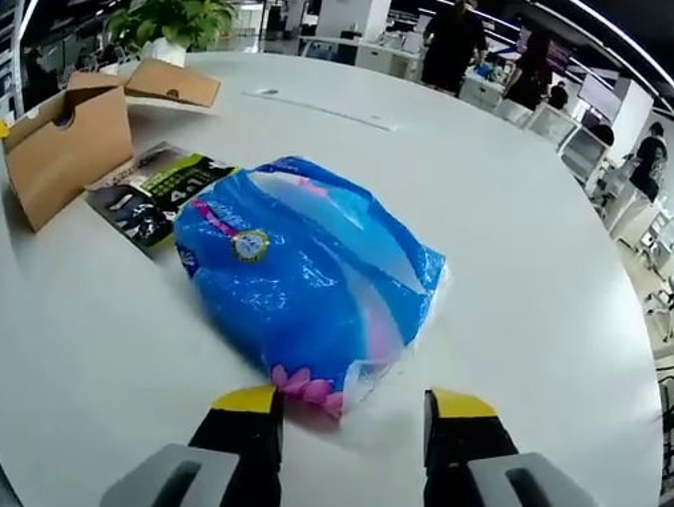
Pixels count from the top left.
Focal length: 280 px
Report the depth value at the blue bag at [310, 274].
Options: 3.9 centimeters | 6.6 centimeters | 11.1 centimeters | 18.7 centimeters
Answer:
11.1 centimeters
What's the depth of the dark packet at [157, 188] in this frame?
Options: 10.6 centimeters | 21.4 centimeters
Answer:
21.4 centimeters
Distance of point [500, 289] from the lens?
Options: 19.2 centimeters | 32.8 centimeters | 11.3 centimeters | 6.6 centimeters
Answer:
19.2 centimeters
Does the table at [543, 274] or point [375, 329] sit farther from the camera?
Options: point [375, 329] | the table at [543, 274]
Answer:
the table at [543, 274]
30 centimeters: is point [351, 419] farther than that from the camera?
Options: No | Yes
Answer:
No
